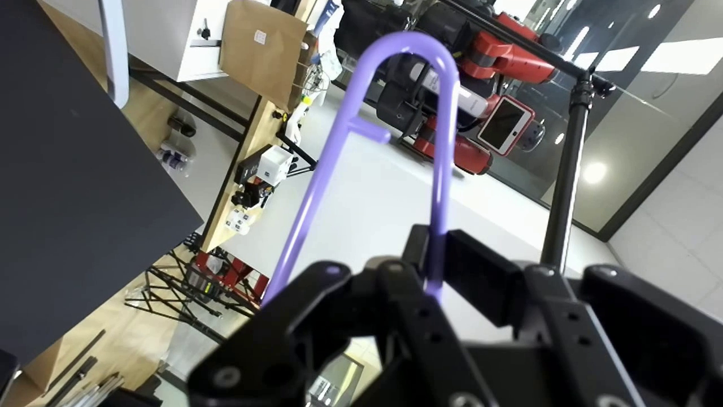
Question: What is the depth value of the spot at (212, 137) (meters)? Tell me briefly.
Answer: Its depth is about 2.32 m.

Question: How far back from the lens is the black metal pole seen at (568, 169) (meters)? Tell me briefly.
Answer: 0.49 m or so.

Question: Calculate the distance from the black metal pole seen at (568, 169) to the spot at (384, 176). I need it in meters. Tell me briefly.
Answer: About 1.67 m.

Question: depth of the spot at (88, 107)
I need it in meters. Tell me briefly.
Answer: Approximately 0.84 m.

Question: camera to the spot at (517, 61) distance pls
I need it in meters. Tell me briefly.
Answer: Somewhere near 2.03 m.

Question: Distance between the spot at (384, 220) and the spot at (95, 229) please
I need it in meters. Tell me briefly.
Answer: Best guess: 1.56 m.

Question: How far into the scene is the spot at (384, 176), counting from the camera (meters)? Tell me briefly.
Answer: Maybe 2.16 m.

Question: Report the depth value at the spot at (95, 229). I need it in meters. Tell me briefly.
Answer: Roughly 0.79 m.

